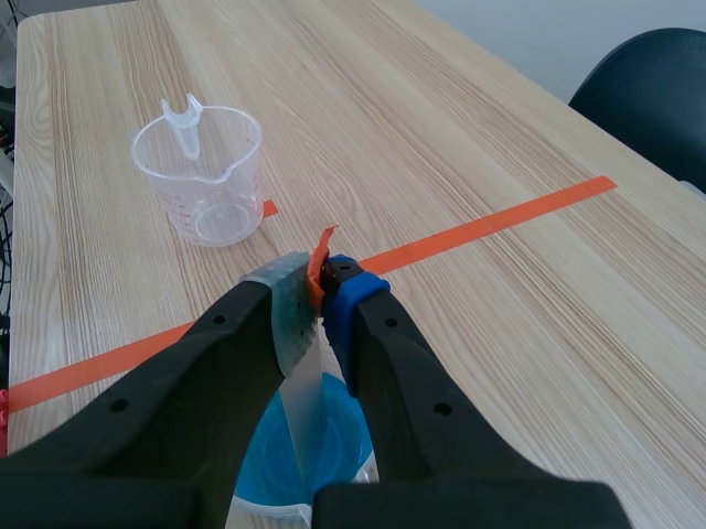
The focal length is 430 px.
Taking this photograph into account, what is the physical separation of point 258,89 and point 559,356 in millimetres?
445

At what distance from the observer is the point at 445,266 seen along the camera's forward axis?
35.6 cm

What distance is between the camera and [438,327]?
1.044ft

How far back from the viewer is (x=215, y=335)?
0.08 meters

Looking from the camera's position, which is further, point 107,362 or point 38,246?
point 38,246

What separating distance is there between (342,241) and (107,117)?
0.33m

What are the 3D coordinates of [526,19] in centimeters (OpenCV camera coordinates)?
(36.2, -52.8, 92.4)

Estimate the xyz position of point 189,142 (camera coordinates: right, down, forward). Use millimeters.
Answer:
(-144, -101, 363)

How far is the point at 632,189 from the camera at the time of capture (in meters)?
0.42

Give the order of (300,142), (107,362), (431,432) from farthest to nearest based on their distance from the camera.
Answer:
(300,142)
(107,362)
(431,432)

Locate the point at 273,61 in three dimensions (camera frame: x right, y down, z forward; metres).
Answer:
(-0.116, -0.270, 0.574)

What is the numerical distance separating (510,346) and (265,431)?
178mm

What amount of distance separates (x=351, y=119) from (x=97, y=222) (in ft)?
0.91

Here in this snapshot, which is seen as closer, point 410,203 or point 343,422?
point 343,422

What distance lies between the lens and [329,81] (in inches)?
21.35

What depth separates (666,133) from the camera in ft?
1.66

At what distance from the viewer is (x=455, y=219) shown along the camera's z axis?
390 millimetres

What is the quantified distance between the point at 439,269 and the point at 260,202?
15.7 cm

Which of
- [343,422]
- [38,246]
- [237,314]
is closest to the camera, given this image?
[237,314]

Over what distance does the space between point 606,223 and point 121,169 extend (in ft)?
1.53

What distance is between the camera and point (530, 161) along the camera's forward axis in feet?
1.46

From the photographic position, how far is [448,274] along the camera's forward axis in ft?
1.15

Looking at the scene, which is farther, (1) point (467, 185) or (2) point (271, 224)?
(1) point (467, 185)
